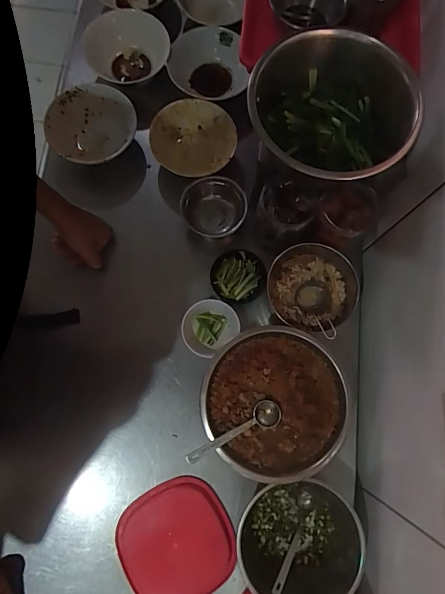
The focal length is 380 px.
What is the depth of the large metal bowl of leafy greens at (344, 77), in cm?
50.6
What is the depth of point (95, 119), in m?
0.678
